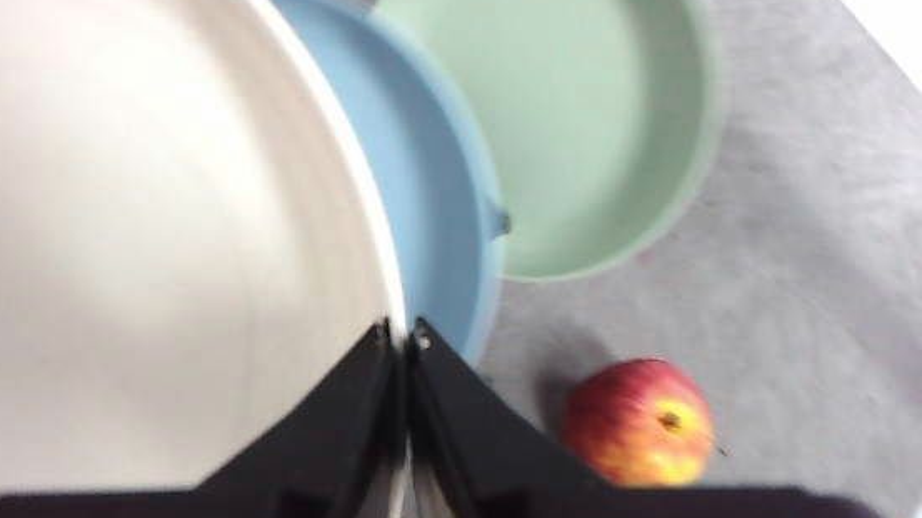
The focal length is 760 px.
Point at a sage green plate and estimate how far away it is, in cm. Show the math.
Pixel: (567, 32)
Edge pixels: (477, 119), (697, 11)
Apparent span = sqrt((697 - 477)**2 + (119 - 11)**2) = 245 px
True span ~ 12.8 cm
Depth = focal length * true span / apparent span = 760 * 12.8 / 245 = 39.7 cm
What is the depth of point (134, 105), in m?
0.160
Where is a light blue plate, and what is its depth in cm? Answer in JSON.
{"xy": [412, 122], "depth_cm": 28.6}
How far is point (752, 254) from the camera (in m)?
0.569
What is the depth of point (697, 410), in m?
0.392
